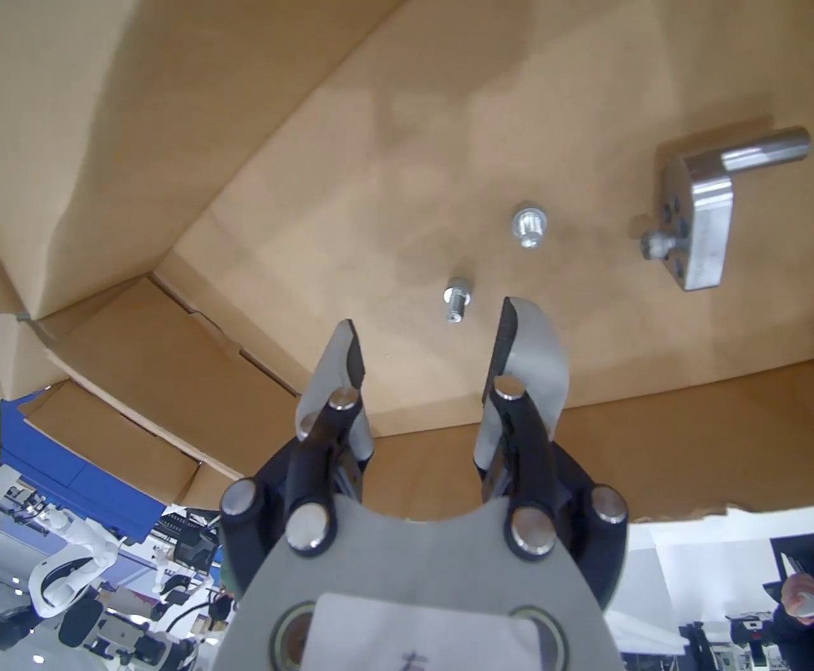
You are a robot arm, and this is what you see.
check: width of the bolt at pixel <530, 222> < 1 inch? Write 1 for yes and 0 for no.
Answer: 1
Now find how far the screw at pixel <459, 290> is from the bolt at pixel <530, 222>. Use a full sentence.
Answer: The distance from the bolt at pixel <530, 222> to the screw at pixel <459, 290> is 1.6 inches.
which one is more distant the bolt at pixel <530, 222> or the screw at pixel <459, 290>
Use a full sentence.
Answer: From the camera's viewpoint, the farther of the bolt at pixel <530, 222> and the screw at pixel <459, 290> is the screw.
